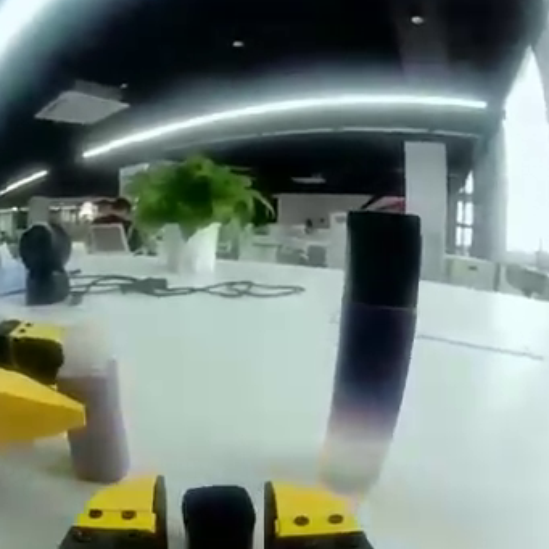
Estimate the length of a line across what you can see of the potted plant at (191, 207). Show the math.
Physical size ~ 25.4 cm
Endpoints: (161, 230), (241, 170)
Apparent size = sqrt((241 - 161)**2 + (230 - 170)**2) = 100 px
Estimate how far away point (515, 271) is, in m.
1.530
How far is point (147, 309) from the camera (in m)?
0.491
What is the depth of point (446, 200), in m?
3.900
